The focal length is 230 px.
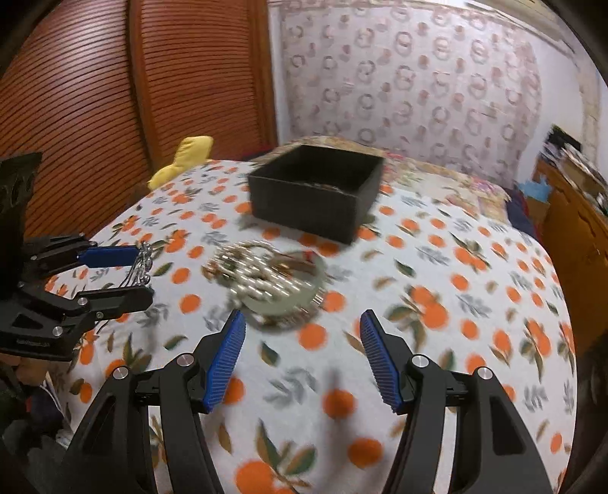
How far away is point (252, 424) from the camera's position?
117mm

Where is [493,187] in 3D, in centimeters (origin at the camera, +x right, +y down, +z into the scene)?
(106.9, -38.5, 94.3)

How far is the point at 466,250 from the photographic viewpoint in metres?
0.221

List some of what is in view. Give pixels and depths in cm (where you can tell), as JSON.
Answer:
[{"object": "ribbed wooden door", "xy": [95, 95]}, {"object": "comb", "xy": [140, 266], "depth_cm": 15.1}]

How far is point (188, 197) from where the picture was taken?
1.122 ft

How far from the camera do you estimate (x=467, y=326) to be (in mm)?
154

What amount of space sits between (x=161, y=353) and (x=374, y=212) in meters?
0.274

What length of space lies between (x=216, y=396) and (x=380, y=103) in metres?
2.139

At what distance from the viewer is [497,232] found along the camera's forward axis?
244mm

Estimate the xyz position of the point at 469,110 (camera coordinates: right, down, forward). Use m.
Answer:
(1.322, -1.166, 1.227)

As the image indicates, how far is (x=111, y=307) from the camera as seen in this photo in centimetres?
10.1

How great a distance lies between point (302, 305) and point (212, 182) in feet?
1.034

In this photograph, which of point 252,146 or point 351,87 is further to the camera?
point 351,87

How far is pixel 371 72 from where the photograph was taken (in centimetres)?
143.4

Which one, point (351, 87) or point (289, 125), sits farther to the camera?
point (289, 125)

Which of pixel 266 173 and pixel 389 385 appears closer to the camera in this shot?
pixel 389 385

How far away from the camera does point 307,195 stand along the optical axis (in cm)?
22.0

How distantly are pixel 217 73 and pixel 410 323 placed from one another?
3.933ft
